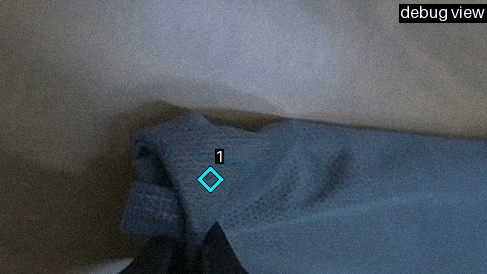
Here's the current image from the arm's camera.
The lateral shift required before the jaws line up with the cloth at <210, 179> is 0.2 in to the right.
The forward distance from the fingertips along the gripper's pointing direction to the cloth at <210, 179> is 0.3 in.
